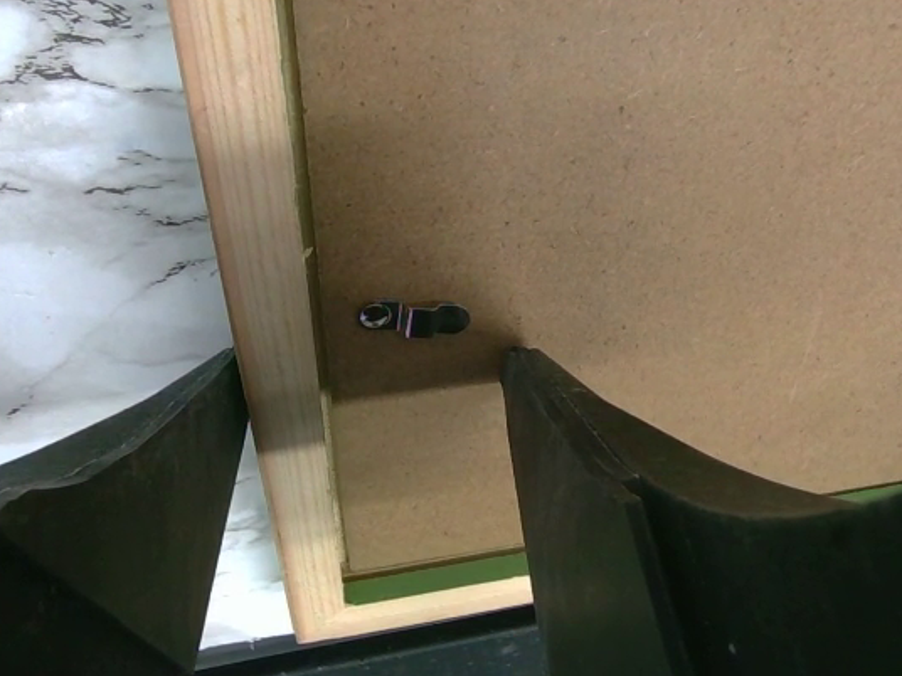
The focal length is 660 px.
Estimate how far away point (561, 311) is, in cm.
15.2
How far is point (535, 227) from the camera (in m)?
0.14
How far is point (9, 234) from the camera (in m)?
0.12
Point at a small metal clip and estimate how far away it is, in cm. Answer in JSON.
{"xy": [426, 320], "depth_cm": 14.6}
